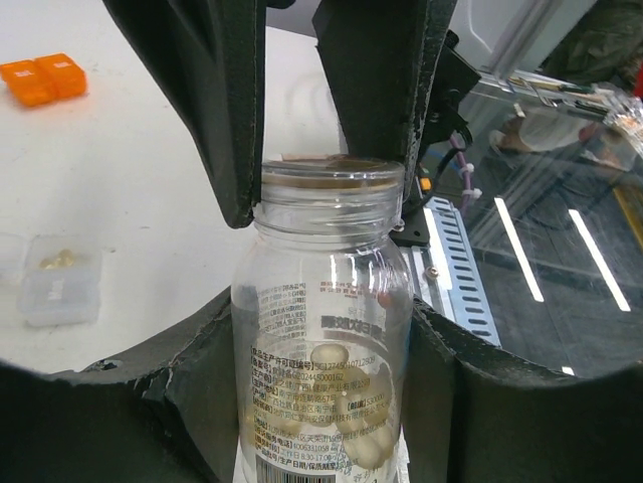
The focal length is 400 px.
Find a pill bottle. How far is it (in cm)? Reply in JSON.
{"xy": [323, 296], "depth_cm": 9.4}
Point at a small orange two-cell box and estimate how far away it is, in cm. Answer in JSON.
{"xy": [38, 81], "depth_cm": 34.1}
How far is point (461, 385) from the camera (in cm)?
7.0
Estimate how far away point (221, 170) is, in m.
0.092
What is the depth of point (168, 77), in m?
0.100
